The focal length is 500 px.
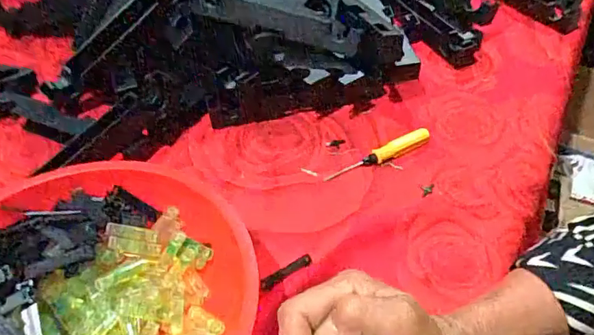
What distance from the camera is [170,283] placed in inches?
15.46

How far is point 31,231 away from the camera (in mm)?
385

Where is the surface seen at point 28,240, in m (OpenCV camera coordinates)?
(-0.201, 0.054, 0.379)

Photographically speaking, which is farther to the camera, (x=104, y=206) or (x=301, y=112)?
(x=301, y=112)

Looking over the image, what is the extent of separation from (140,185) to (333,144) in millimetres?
209

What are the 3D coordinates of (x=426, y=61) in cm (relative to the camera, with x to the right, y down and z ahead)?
(16.5, -13.4, 63.8)

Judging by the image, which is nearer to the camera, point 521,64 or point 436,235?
point 436,235

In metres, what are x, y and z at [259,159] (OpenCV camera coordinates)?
(-0.038, -0.008, 0.513)

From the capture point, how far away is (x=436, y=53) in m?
0.643

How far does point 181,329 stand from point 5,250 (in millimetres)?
141

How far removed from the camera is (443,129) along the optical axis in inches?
21.32

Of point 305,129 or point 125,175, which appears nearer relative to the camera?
point 125,175

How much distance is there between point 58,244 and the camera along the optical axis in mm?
378

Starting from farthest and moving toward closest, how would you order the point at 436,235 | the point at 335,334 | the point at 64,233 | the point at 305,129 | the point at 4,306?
1. the point at 305,129
2. the point at 436,235
3. the point at 64,233
4. the point at 4,306
5. the point at 335,334

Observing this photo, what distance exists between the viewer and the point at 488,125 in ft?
1.803

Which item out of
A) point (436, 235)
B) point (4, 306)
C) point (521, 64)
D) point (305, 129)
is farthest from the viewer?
point (521, 64)

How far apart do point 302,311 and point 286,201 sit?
0.672ft

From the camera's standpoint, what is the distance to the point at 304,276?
40.2cm

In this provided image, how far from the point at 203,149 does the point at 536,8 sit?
50.3 centimetres

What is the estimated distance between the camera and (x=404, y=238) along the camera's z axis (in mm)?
434

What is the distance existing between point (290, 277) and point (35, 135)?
325 millimetres

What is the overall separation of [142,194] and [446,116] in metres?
0.339

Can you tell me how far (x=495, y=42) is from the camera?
63.8 cm
